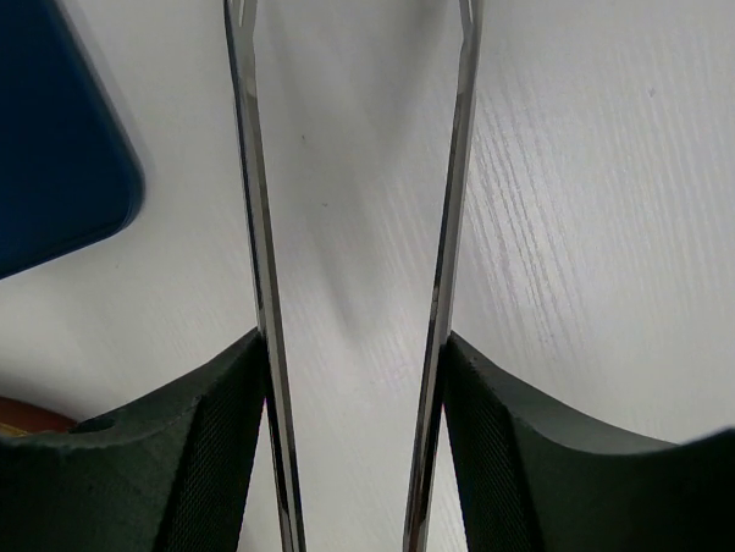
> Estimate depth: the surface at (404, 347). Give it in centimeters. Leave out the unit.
23.4
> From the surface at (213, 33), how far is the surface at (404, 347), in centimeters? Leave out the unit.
16.1
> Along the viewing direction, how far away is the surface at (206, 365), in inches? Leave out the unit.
4.3
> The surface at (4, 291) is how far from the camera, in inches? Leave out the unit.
9.0
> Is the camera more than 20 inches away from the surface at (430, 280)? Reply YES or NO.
NO
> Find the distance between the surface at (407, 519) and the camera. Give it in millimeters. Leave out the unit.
267
